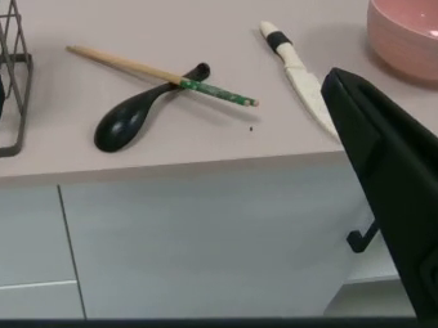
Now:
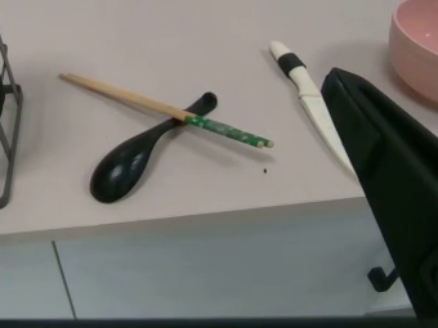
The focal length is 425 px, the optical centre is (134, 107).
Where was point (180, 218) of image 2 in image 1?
[174, 164]
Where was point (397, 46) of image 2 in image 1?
[374, 26]
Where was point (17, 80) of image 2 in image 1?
[29, 50]
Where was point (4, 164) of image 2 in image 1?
[17, 119]
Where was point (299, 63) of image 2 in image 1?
[285, 40]
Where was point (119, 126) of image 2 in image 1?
[120, 89]
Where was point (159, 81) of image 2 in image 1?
[157, 54]
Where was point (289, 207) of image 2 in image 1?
[271, 158]
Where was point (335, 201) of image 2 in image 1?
[316, 155]
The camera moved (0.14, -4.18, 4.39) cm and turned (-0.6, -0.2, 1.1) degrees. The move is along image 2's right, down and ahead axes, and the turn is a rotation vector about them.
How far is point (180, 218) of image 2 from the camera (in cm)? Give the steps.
In image 1: (174, 164)
Lens distortion: small
Corrected for the turn = (174, 164) rotated by (0.6, 0.2, -1.1) degrees = (176, 159)
Disparity in y = 159 - 218 = -59 px
Pixels from centre = 159 - 107 = 52 px
Depth = (focal length * move down - pixels from centre * move ahead) / disparity = (425 * (-4.18) - 52 * 4.39) / (-59) = (-1776.5 - 228.28) / (-59) = -2004.78 / (-59) = 34.0 cm
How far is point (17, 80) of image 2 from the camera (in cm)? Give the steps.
In image 1: (29, 50)
Lens distortion: small
Corrected for the turn = (29, 50) rotated by (0.6, 0.2, -1.1) degrees = (29, 48)
Disparity in y = 48 - 80 = -32 px
Pixels from centre = 48 - 107 = -59 px
Depth = (focal length * move down - pixels from centre * move ahead) / disparity = (425 * (-4.18) - (-59) * 4.39) / (-32) = (-1776.5 - (-259.01)) / (-32) = -1517.49 / (-32) = 47.4 cm
